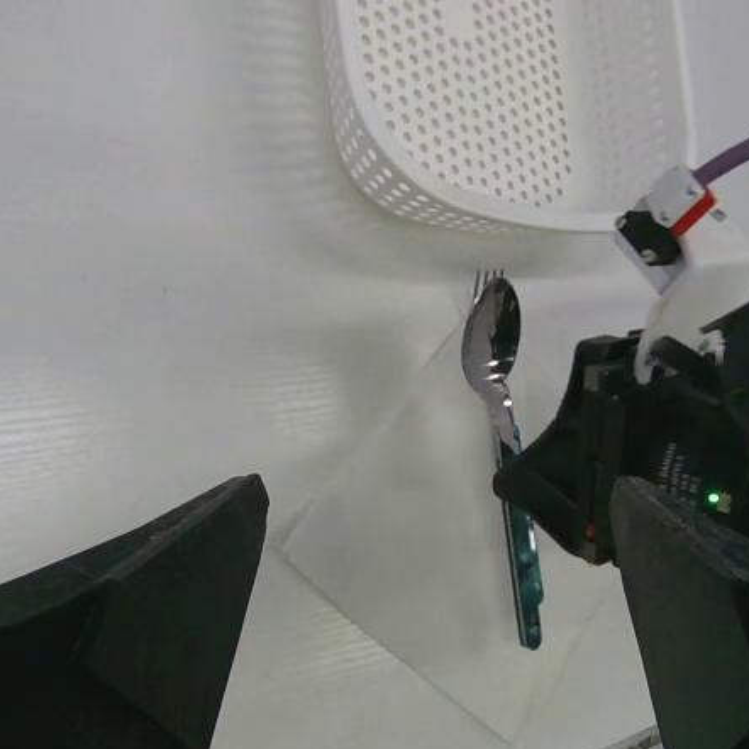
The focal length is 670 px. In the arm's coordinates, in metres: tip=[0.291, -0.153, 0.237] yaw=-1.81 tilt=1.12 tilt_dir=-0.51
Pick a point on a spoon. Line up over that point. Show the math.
Spoon: pixel (490, 331)
Where the gripper would land: (244, 511)
Offset right in the image ≈ 0.116 m
Offset up in the image ≈ 0.098 m
Image right, in the arm's axes = (cos(yaw), sin(yaw)) = (cos(-1.81), sin(-1.81)) = (-0.237, -0.972)
Image up, in the arm's axes = (-sin(yaw), cos(yaw)) = (0.972, -0.237)
Move = offset right × image right + offset up × image up = 0.116 × (-0.237, -0.972) + 0.098 × (0.972, -0.237) = (0.068, -0.136) m
New position = tip + move = (0.291, -0.153) + (0.068, -0.136) = (0.359, -0.289) m
Length of the move = √(0.068² + (-0.136)²) = 0.152 m
Lined up already (within 0.02 m)? 0.152 ≥ 0.02, so no
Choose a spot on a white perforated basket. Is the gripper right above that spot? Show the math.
White perforated basket: pixel (490, 114)
Where the gripper would land: (244, 511)
Offset right in the image ≈ 0.147 m
Offset up in the image ≈ 0.268 m
Image right, in the arm's axes = (cos(yaw), sin(yaw)) = (cos(-1.81), sin(-1.81)) = (-0.237, -0.972)
Image up, in the arm's axes = (-sin(yaw), cos(yaw)) = (0.972, -0.237)
Move = offset right × image right + offset up × image up = 0.147 × (-0.237, -0.972) + 0.268 × (0.972, -0.237) = (0.226, -0.206) m
New position = tip + move = (0.291, -0.153) + (0.226, -0.206) = (0.517, -0.359) m
Length of the move = √(0.226² + (-0.206)²) = 0.306 m
Lined up (within 0.02 m)? 0.306 ≥ 0.02, so no
